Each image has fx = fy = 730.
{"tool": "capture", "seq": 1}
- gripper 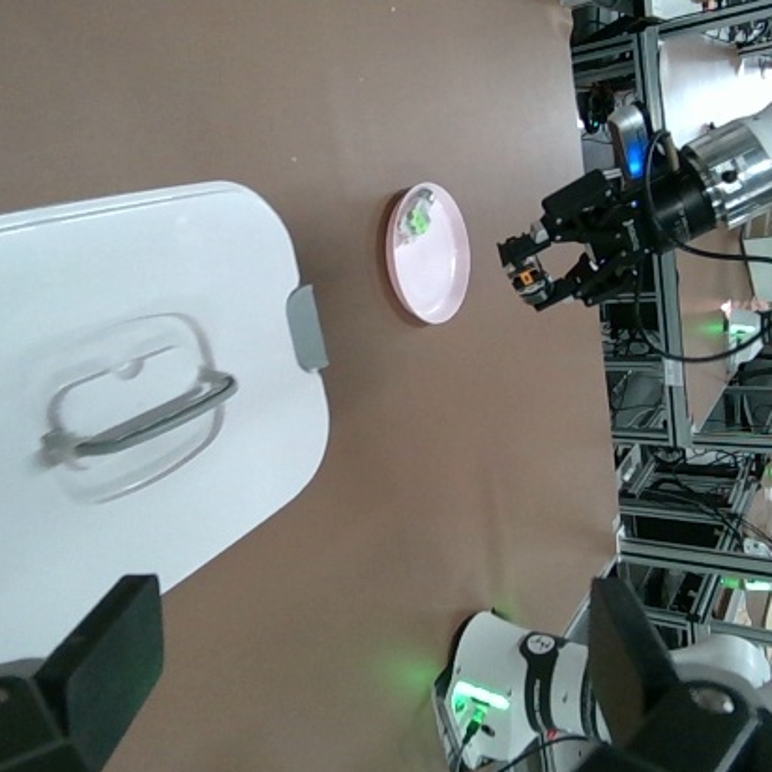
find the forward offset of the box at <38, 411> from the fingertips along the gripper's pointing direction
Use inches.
9 inches.

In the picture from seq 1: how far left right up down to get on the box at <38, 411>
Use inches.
Left 7 inches; up 0 inches.

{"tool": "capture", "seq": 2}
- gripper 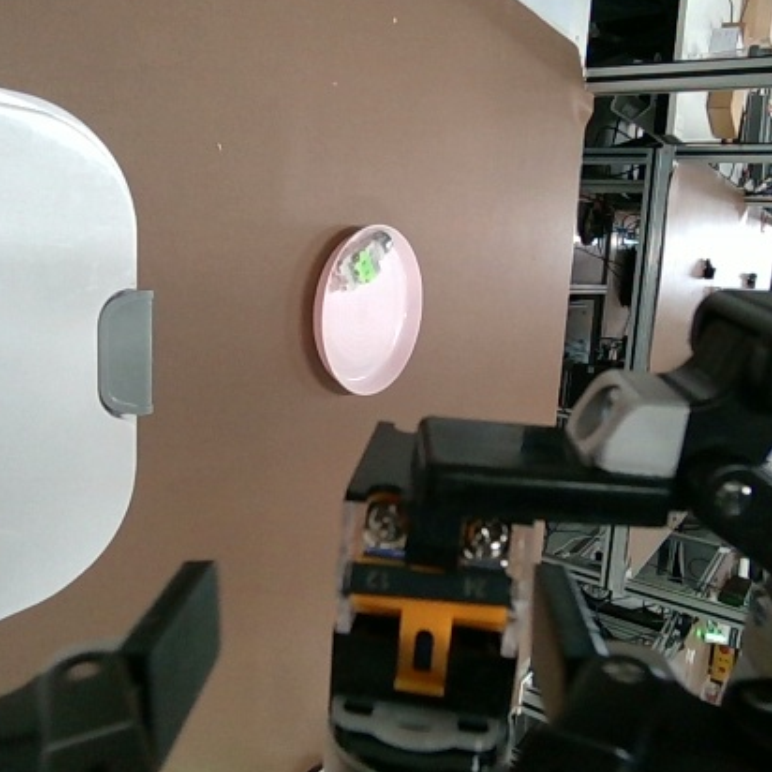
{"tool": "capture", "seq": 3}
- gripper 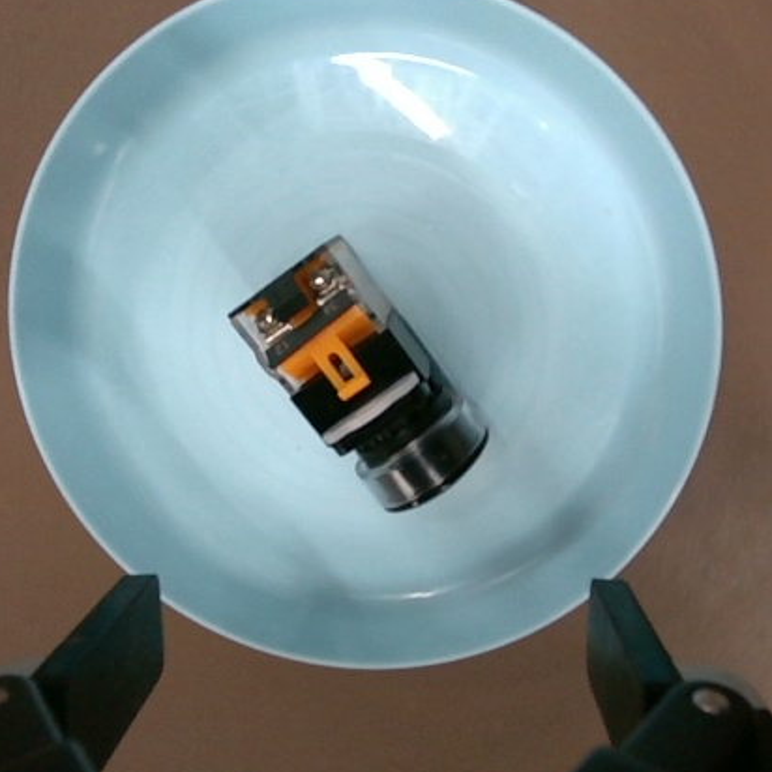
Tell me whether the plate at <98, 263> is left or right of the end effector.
Left.

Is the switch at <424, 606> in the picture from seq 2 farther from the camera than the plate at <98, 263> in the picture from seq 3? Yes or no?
No.

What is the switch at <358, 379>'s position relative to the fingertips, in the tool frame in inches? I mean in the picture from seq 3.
Left 0 inches; up 2 inches; forward 1 inch.

